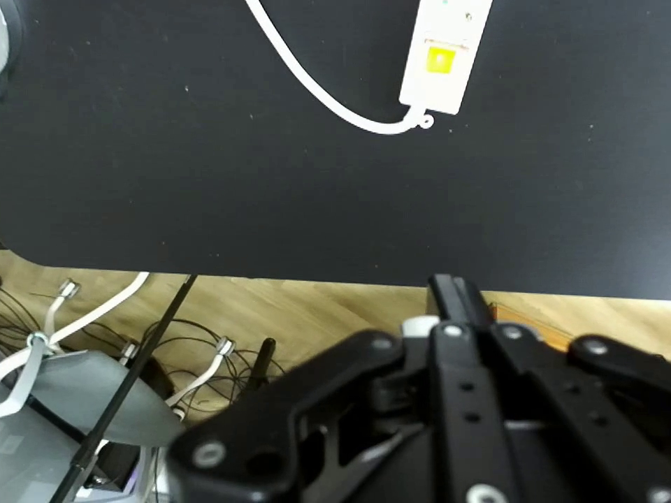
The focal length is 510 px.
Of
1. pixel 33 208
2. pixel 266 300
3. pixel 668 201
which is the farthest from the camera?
pixel 266 300

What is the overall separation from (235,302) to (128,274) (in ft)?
1.395

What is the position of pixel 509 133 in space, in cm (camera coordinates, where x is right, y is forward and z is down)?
(15.7, 45.5, -10.7)

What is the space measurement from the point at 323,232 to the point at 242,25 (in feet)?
0.761

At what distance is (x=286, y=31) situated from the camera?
1.433 ft

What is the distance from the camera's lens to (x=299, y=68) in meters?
0.454

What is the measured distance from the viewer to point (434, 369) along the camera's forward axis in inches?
4.12

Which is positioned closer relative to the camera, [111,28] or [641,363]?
[641,363]

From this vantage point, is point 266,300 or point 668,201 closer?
point 668,201

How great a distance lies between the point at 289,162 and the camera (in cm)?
52.8

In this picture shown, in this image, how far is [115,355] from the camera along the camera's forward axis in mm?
2339

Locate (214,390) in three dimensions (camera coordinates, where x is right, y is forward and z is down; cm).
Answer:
(-53.5, 230.0, 61.6)

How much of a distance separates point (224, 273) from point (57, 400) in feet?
4.736

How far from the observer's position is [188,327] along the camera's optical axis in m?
2.070

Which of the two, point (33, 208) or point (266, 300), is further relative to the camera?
point (266, 300)

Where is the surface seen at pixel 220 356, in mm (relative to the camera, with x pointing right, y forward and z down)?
(-454, 2057, 418)

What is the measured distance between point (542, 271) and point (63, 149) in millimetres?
545

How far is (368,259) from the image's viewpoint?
0.599 meters

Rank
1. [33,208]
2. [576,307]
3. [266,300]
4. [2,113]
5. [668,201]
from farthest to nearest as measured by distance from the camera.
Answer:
1. [266,300]
2. [576,307]
3. [33,208]
4. [2,113]
5. [668,201]

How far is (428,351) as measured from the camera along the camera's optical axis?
0.123 meters

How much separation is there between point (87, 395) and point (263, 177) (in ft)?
4.878

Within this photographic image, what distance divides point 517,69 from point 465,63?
53 millimetres

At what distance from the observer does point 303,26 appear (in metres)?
0.430
